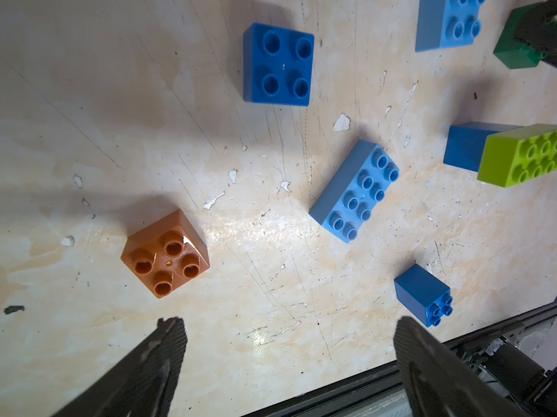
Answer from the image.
**Question:** Tell me which of pixel column 31, row 32 and pixel column 498, row 314 is more distant from the lens.
**Answer:** Pixel column 498, row 314, it's more distant.

**Question:** Depth to pixel column 209, row 374, please.
**Answer:** Maybe 19.3 cm.

**Question:** I'm trying to tell which is farther from the camera, pixel column 51, row 348 or pixel column 326, row 305.
**Answer:** Farther: pixel column 326, row 305

**Question:** Guess how far pixel column 239, row 20 is from the lens.
**Answer:** It's roughly 11.3 cm from the lens.

**Question:** How far from pixel column 239, row 20 is pixel column 498, row 314?
**Answer:** roughly 56.5 cm

**Question:** depth from camera for pixel column 44, row 131
**Answer:** Approximately 10.4 cm.

